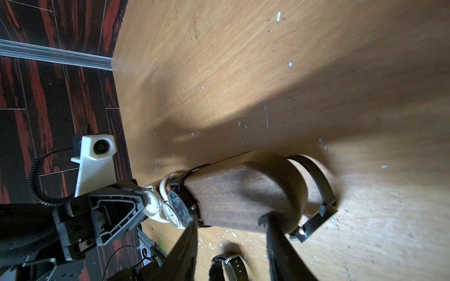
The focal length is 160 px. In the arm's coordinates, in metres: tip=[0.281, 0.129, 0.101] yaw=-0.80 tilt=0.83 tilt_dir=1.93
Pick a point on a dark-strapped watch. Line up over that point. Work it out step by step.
Dark-strapped watch: at (235, 266)
Spot straight below the gripper: (228, 228)
Error right in the picture: about -0.069 m, ignoring height (the point only appears right of the landing spot because of the viewpoint)
Error up in the picture: about -0.138 m
Picture right, in the arm's axes = (cos(yaw), sin(yaw)) = (cos(-0.80), sin(-0.80)) = (0.697, -0.717)
Picture up, in the arm's axes = (-sin(yaw), cos(yaw)) = (0.717, 0.697)
Move = error right * picture right + error up * picture up = -0.069 * (0.697, -0.717) + (-0.138) * (0.717, 0.697) = (-0.147, -0.047) m
Target = tip + move = (0.281, 0.129) + (-0.147, -0.047) = (0.134, 0.082) m
Distance to move = sqrt((-0.147)^2 + (-0.047)^2) = 0.154 m
Lined up before moving (within 0.02 m)? 0.154 >= 0.02, so no
